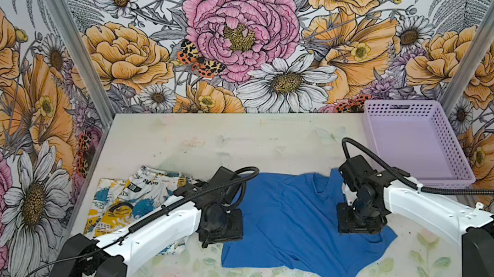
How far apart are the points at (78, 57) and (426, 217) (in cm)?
102.9
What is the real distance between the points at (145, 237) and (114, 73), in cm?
79.5
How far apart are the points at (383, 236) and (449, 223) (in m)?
0.42
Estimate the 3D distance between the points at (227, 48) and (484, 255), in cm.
85.3
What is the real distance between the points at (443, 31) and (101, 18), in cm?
99.6
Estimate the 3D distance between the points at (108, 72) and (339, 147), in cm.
79.6
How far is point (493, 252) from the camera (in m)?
0.46
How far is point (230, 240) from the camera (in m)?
0.79
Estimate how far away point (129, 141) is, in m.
1.17
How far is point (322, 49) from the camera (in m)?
1.08
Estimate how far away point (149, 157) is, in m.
1.13
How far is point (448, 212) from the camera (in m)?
0.54
